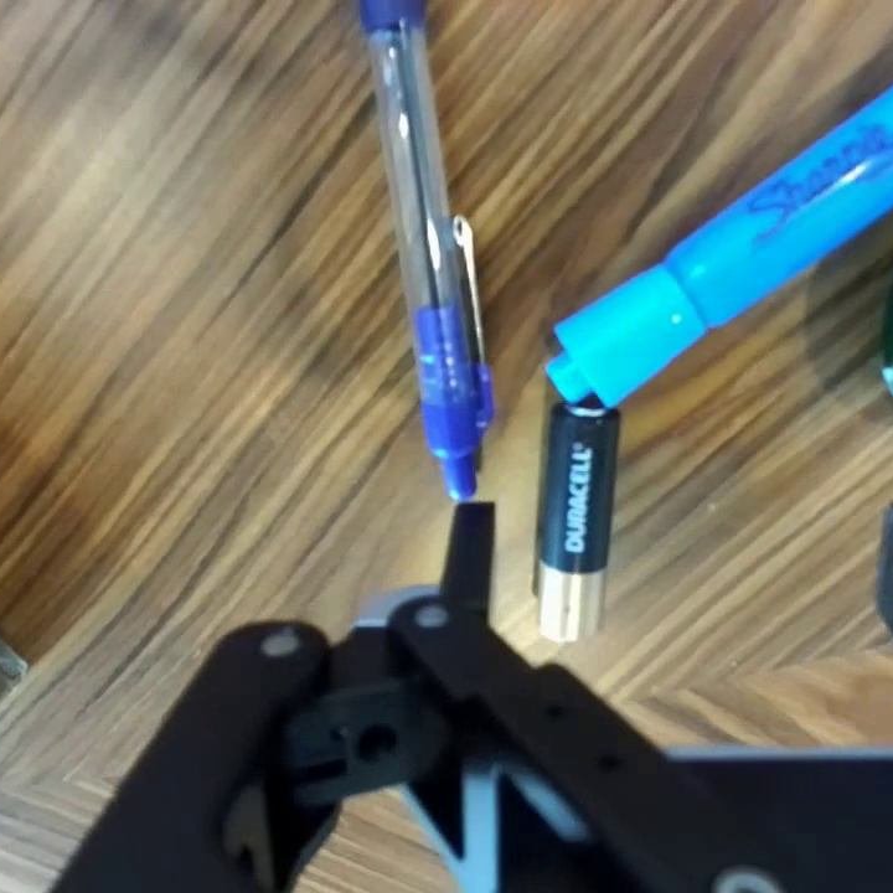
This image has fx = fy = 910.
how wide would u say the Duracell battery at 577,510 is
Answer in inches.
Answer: Approx. 0.6 inches
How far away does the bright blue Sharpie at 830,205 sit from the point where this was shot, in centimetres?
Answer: Approx. 16.0 centimetres
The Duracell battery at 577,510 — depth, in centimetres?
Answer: Approx. 18.2 centimetres
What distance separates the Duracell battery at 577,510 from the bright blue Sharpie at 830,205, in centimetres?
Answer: Approx. 7.3 centimetres
